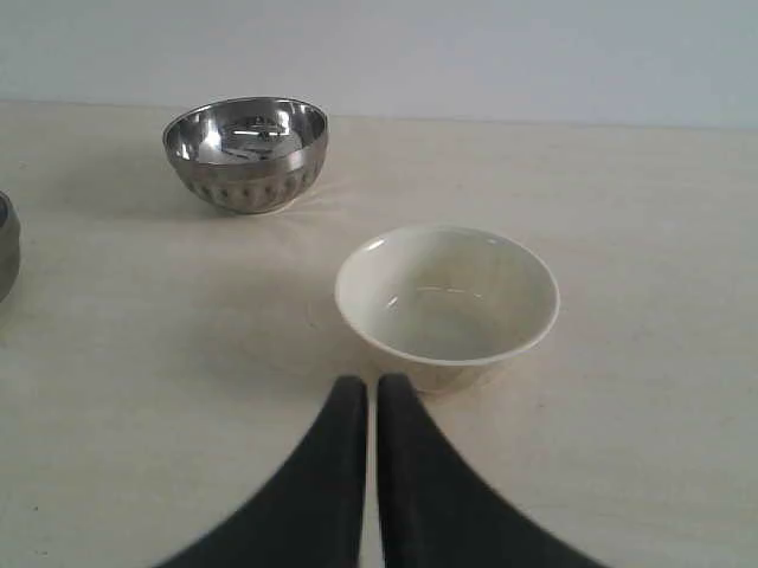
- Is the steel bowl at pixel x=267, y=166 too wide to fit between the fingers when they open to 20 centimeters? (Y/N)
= N
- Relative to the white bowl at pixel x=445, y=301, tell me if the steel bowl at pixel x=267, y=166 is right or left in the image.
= left
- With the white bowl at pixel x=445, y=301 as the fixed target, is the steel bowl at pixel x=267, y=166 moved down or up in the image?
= down
